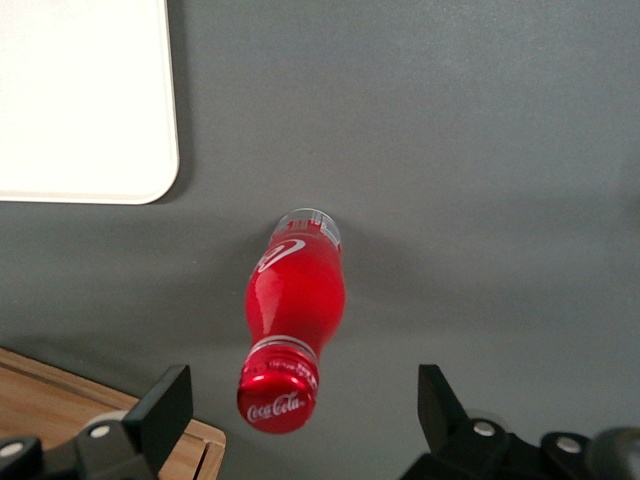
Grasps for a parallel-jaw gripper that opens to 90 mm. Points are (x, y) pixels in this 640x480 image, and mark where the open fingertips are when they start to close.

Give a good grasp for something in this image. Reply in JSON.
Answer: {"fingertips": [[224, 326], [346, 338]]}

